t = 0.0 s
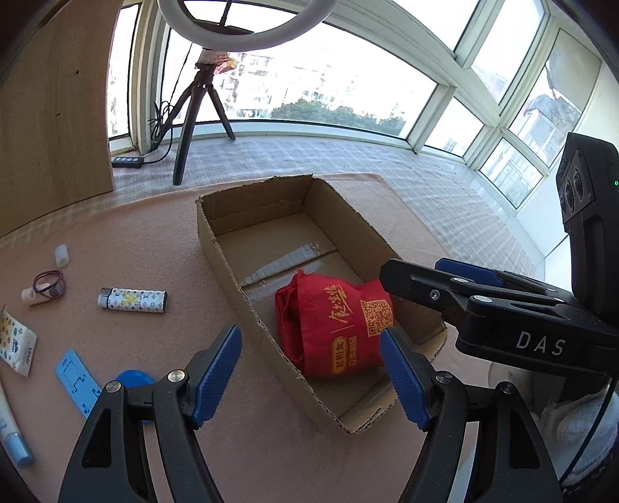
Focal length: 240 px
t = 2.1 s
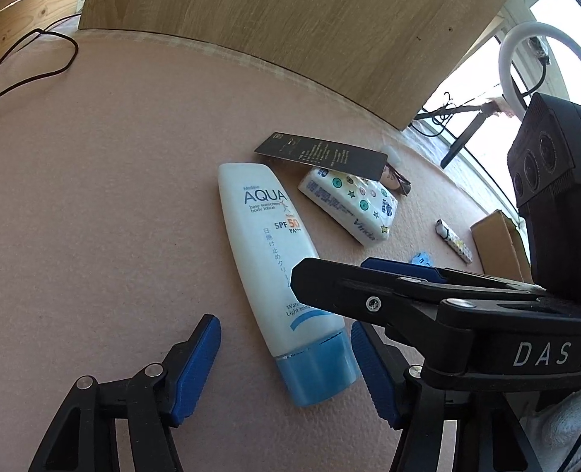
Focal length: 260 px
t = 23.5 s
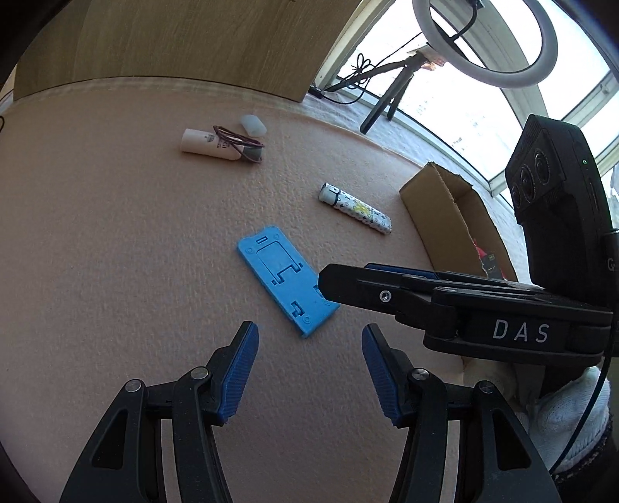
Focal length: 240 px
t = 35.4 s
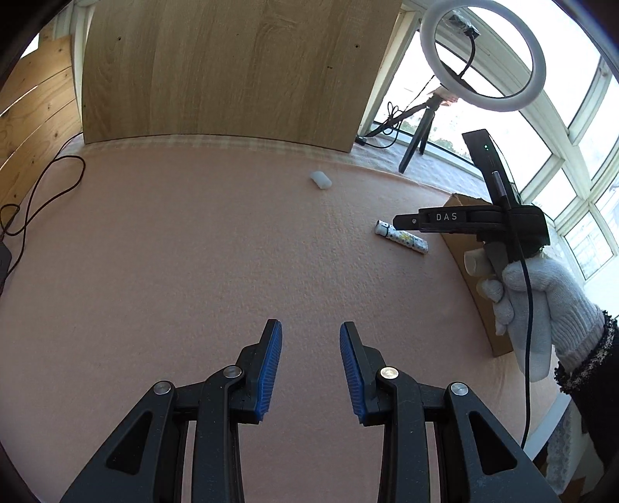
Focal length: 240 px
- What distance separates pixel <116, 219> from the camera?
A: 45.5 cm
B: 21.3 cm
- B
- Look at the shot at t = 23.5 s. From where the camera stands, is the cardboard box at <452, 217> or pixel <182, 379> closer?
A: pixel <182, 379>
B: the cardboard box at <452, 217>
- A
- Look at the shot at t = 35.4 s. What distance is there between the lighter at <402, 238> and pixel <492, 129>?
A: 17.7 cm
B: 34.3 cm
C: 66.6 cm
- C
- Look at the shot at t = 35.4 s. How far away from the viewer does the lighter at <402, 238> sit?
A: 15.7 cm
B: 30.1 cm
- B
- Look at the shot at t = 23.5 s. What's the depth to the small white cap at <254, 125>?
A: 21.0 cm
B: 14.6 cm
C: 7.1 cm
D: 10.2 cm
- A
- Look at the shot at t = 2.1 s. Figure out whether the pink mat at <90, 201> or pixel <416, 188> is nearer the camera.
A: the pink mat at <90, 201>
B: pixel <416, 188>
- A
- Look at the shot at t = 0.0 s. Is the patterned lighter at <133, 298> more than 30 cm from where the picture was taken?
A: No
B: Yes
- A
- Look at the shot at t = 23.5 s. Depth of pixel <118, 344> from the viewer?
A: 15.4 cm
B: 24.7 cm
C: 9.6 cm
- C
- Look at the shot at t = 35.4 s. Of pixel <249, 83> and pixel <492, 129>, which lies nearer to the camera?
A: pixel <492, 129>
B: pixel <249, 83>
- B
